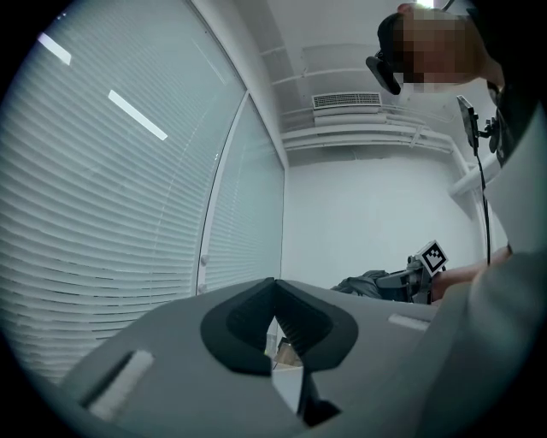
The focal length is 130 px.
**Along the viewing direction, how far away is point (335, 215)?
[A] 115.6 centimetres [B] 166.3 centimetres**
B

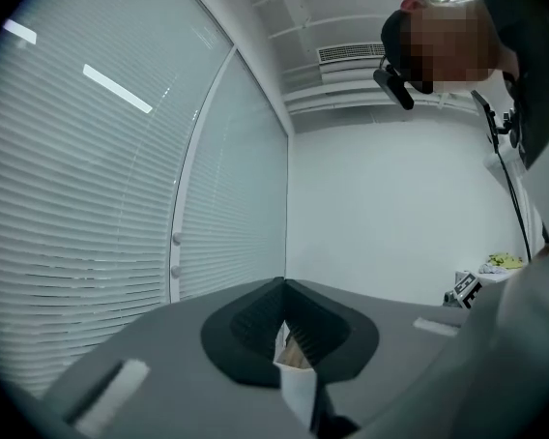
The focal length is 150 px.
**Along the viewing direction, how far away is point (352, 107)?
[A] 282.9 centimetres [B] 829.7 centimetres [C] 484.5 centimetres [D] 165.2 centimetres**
D

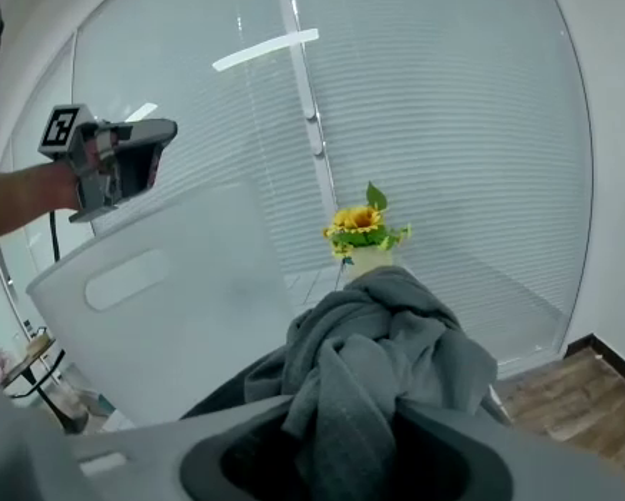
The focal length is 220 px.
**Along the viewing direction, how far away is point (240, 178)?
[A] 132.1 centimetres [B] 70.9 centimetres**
B

